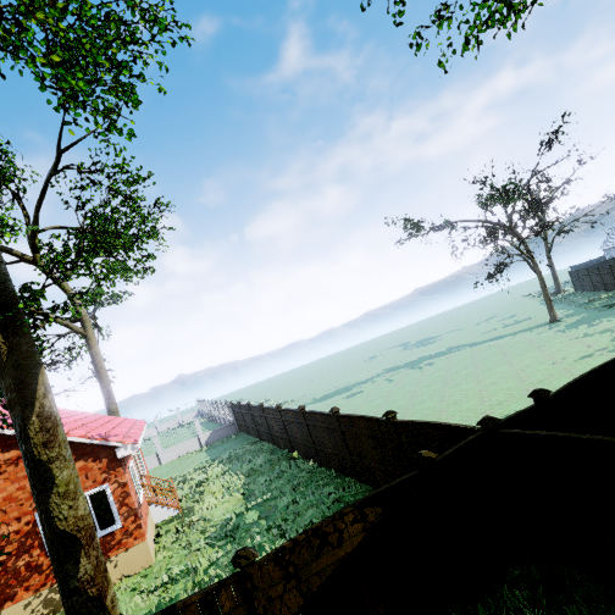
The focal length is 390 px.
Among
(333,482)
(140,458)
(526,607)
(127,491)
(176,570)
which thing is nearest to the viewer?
(526,607)

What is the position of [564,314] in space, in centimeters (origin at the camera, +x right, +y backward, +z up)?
(2175, -3351, -74)

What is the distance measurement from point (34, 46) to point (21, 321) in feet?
25.1

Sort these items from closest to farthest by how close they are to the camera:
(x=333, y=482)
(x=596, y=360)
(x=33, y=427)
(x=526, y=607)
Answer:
(x=526, y=607) → (x=33, y=427) → (x=333, y=482) → (x=596, y=360)

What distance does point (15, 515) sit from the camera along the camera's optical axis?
10.7m

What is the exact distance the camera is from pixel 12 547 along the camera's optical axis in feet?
34.6

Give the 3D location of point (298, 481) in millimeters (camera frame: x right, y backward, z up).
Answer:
(-364, -14618, -6747)

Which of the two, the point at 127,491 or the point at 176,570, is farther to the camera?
the point at 127,491

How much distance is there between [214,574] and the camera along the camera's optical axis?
9.70 m

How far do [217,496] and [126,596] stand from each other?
5716mm

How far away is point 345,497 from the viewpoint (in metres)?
11.8

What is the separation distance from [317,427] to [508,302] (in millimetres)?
65184

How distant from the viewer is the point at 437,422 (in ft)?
26.7

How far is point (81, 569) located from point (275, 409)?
12.7 m

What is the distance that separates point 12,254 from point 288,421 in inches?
1118

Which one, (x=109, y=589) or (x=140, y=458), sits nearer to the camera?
(x=109, y=589)

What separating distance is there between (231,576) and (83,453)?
9.02 m

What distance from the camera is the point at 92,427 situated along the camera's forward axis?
43.4ft

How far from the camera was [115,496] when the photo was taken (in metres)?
11.7

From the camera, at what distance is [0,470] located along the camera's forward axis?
427 inches

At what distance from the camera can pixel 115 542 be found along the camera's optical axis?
11.4m

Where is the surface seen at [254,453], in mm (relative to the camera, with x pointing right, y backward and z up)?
(-2964, -21146, -8178)

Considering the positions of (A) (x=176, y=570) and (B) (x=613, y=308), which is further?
(B) (x=613, y=308)
